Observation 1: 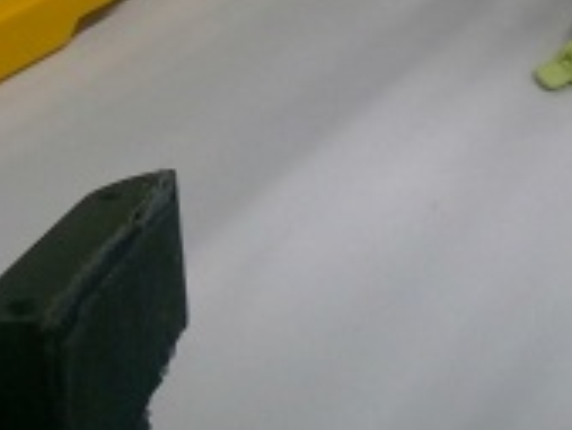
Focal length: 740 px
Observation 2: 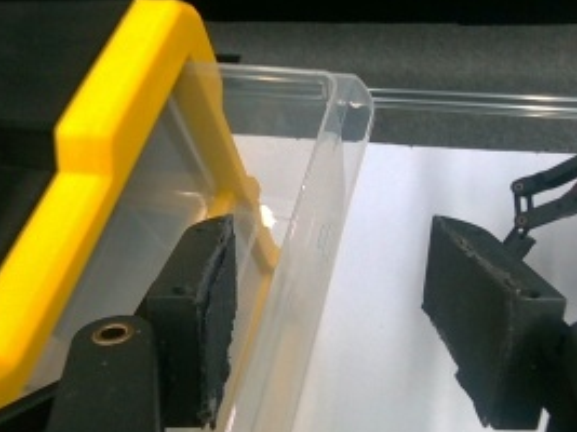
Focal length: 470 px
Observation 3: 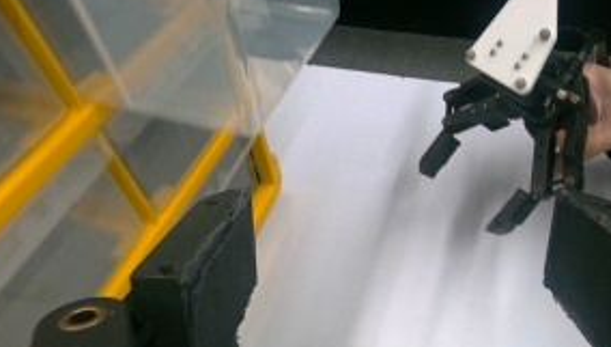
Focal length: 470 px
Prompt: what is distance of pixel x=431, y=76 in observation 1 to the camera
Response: 280 millimeters

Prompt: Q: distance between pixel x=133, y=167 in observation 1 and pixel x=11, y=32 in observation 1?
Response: 75 millimeters

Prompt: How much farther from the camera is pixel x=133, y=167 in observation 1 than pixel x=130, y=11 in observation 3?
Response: 71 millimeters

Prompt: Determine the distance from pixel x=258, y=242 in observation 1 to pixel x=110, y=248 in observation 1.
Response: 153 millimeters

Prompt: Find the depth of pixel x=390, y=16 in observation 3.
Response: 1730 millimeters

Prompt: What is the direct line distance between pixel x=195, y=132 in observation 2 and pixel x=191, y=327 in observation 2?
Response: 134 millimeters

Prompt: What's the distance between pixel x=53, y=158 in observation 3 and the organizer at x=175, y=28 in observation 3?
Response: 97 millimeters

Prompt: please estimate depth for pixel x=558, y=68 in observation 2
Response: 1424 millimeters

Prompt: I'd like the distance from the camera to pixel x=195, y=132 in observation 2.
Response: 195 millimeters

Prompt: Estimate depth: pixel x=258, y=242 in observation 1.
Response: 235 millimeters

